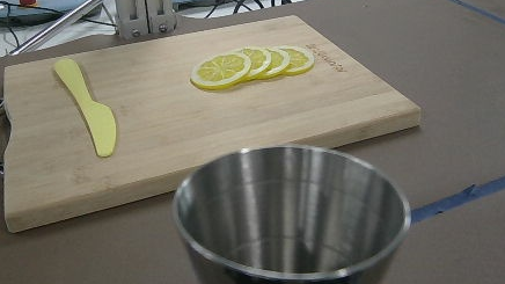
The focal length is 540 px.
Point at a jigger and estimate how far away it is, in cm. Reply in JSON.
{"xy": [293, 231], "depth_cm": 14.4}
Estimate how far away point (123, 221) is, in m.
0.37
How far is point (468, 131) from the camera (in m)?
0.45
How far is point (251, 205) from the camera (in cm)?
14.2
